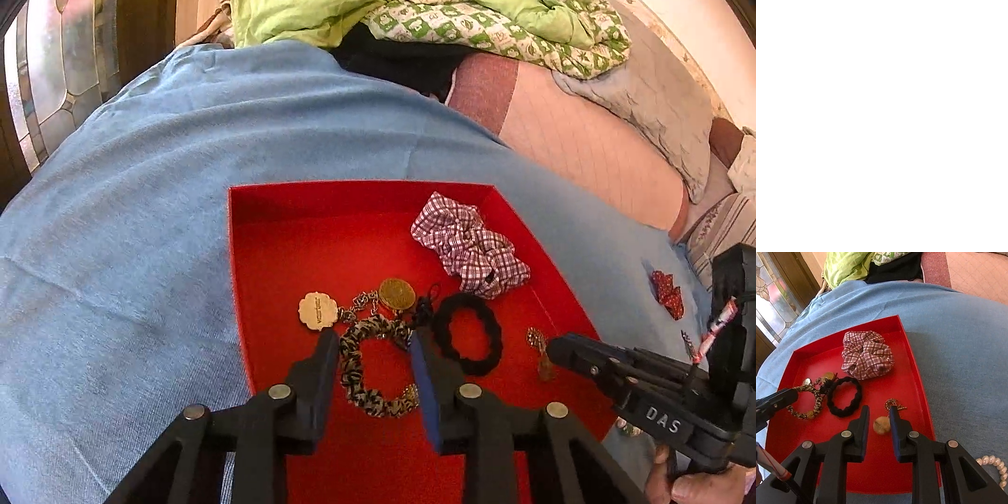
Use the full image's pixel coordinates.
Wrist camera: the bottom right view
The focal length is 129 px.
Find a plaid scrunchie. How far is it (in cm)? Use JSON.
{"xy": [868, 354], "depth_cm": 16.1}
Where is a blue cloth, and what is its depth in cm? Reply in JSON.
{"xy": [985, 356], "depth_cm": 14.5}
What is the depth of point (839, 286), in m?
0.44
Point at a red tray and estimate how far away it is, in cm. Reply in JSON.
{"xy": [918, 378], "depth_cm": 12.9}
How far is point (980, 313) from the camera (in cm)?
19.9
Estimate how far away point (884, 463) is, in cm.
11.5
